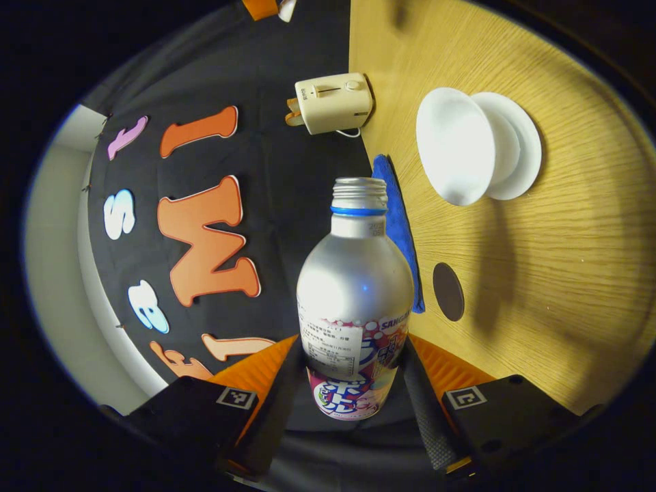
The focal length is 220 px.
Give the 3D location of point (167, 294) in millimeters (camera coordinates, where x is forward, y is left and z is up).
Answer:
(419, 400, -130)

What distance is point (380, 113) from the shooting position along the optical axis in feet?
0.866

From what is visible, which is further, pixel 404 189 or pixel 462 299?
pixel 404 189

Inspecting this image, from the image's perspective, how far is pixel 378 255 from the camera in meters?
0.091

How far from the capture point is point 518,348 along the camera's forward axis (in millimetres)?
92

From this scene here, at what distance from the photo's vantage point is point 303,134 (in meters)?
0.409

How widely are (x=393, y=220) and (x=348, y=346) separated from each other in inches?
9.88

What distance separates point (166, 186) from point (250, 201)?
252mm

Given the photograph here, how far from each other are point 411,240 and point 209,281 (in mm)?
388

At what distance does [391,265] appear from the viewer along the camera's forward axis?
91 mm

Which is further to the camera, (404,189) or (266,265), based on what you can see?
(266,265)

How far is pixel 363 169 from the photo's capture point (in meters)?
0.415

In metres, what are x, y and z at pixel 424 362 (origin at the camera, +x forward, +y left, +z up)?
(0.092, -0.050, -0.070)

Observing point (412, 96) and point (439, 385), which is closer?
point (439, 385)

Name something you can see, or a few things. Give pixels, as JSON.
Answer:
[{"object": "silver aluminium water bottle", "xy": [354, 294]}]

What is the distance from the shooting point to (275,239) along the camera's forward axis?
398mm

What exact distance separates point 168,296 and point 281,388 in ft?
1.666

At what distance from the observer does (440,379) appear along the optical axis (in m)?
0.074
